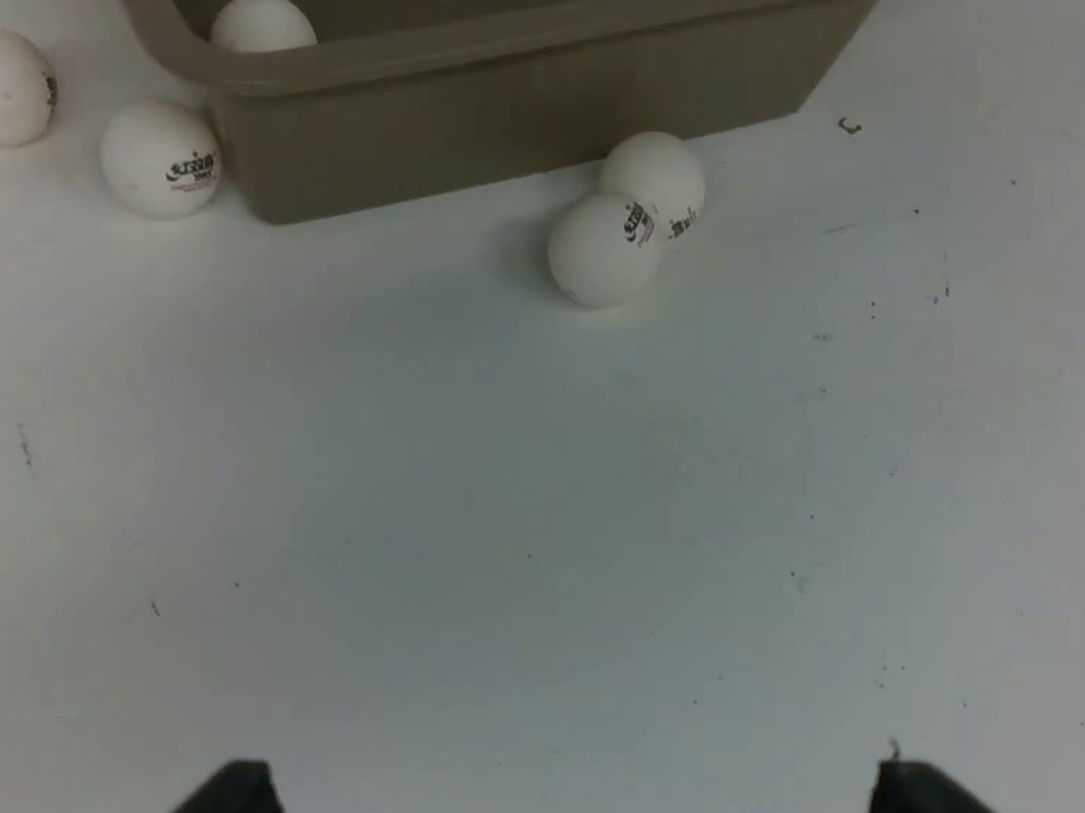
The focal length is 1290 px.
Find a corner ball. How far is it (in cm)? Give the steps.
Position in the image: (159, 159)
Edges: (152, 100), (169, 219)
Size in the image = √((169 − 152)² + (219 − 100)²) = 120 px
Real size ≈ 4.1 cm
Distance = focal length × real size / size in the image = 1290 × 4.1 / 120 = 44.1 cm
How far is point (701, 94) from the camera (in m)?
0.496
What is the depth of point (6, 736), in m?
0.344
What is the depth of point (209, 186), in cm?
44.3
